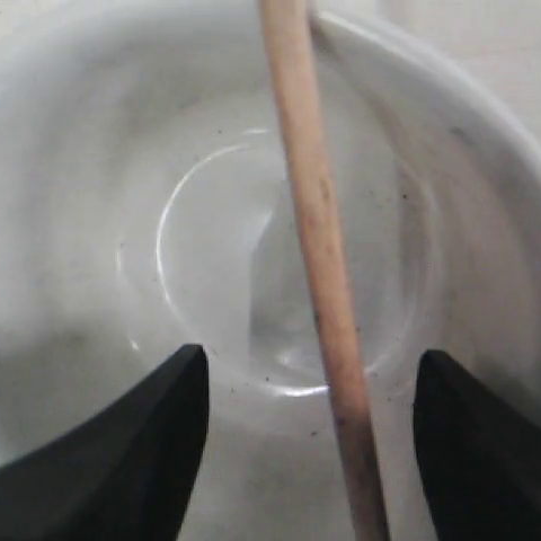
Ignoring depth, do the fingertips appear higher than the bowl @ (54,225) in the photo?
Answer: no
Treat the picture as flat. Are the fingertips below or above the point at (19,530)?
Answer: above
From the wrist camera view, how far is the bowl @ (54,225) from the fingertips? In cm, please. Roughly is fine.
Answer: 7 cm
